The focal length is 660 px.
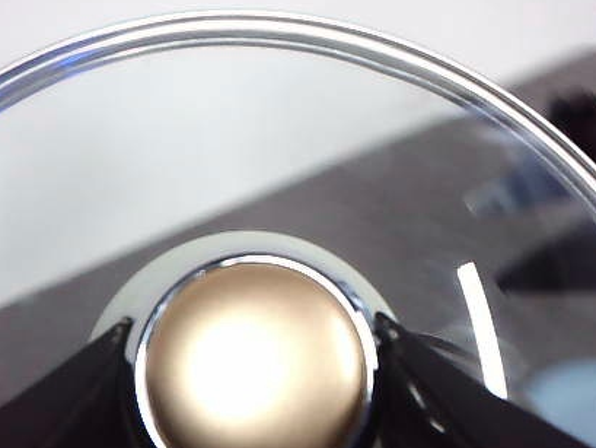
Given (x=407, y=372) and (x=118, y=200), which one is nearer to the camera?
(x=407, y=372)

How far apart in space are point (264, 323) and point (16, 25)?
1.961 ft

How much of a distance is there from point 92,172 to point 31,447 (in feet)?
2.176

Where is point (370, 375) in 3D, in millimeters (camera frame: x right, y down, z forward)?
(12, 25, 109)

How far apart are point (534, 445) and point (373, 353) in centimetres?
3.3

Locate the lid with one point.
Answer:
(214, 145)

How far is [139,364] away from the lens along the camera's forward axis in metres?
0.105

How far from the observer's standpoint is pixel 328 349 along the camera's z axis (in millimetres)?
105

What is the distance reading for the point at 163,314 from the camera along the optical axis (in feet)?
0.348

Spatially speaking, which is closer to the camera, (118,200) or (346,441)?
(346,441)

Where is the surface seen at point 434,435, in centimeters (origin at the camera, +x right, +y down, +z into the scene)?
(1.9, 2.9, 9.4)

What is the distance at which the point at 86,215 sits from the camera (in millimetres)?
715

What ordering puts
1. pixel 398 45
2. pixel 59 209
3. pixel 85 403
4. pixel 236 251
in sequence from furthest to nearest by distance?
pixel 59 209 > pixel 398 45 > pixel 236 251 > pixel 85 403

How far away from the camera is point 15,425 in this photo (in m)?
0.087

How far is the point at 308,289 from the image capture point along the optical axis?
0.109 meters

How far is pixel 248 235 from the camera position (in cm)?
12.0

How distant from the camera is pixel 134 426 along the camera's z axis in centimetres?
10.4
